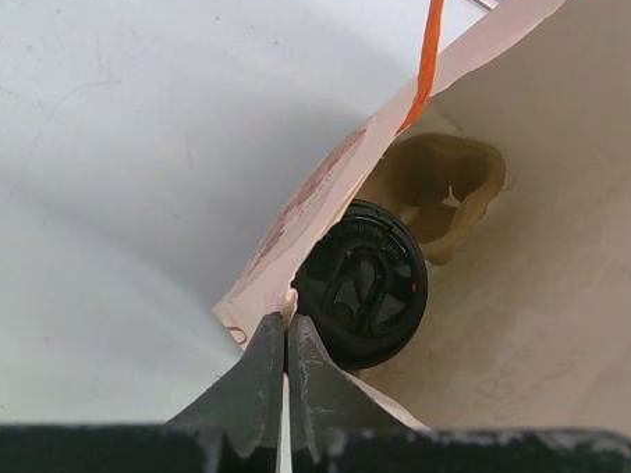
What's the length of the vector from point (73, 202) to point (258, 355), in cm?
31.1
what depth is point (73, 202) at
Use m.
0.369
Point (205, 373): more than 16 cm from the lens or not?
yep
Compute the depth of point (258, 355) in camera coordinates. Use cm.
10.5
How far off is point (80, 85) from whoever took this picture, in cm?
38.4
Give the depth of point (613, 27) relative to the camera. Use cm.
25.3
